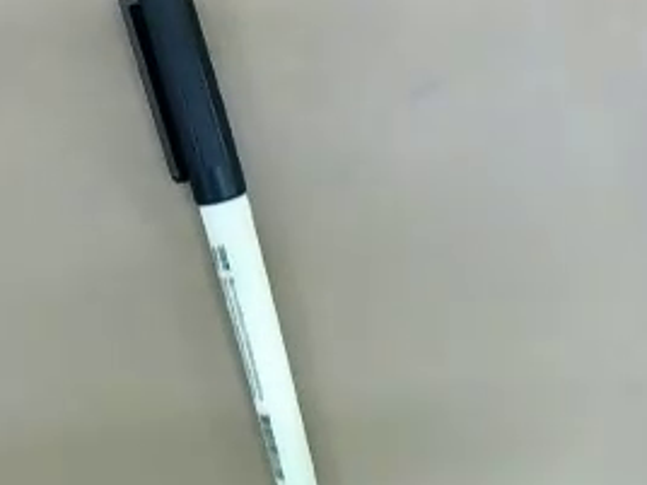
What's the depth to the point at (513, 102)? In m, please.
roughly 0.209 m
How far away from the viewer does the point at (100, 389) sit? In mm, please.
roughly 209 mm
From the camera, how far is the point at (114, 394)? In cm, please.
roughly 21.0 cm
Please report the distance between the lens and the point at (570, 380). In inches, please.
roughly 9.0 in
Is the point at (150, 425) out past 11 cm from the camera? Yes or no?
yes
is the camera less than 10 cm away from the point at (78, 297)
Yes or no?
no
